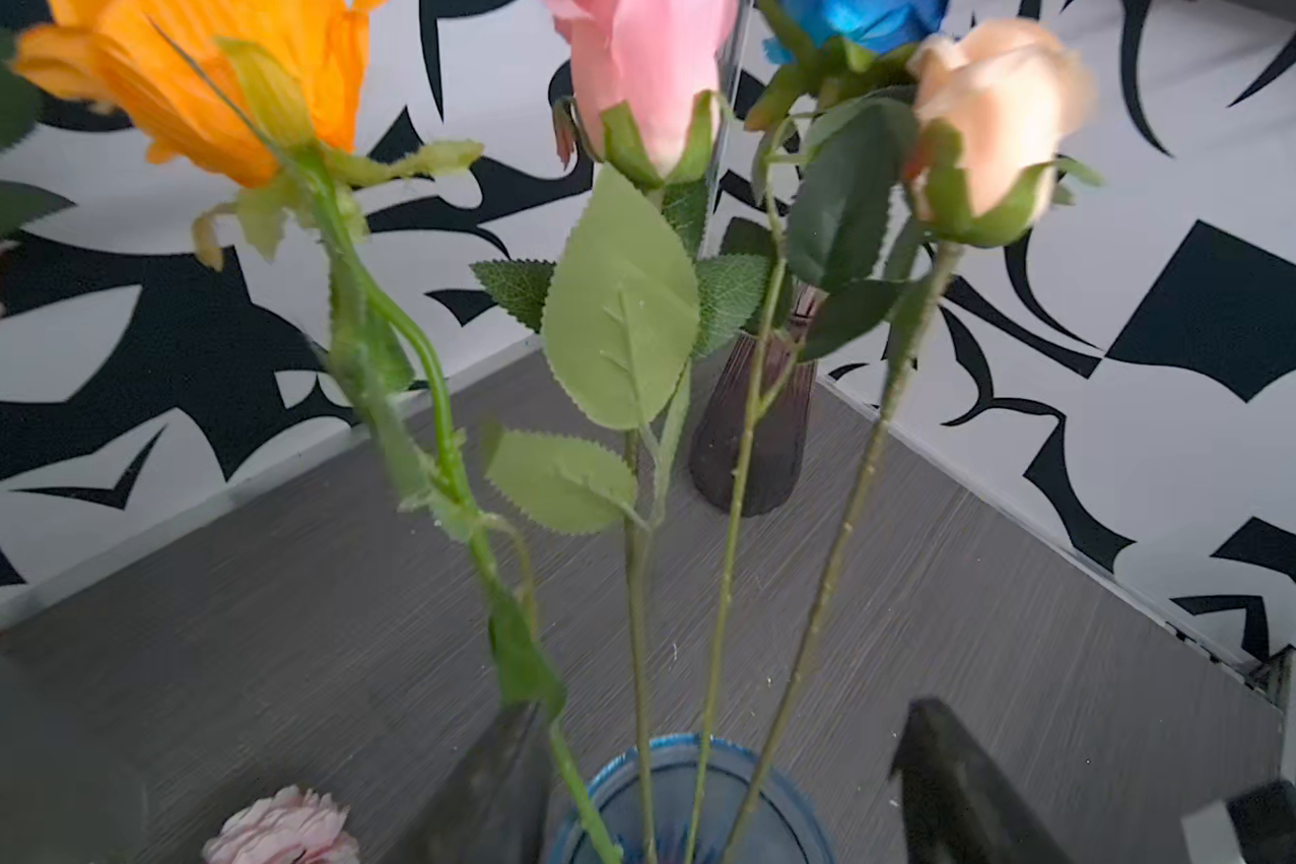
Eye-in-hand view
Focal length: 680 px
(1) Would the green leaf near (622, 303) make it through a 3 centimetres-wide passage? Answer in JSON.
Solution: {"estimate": false}
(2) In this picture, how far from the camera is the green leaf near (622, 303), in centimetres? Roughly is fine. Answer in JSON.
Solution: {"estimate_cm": 19}
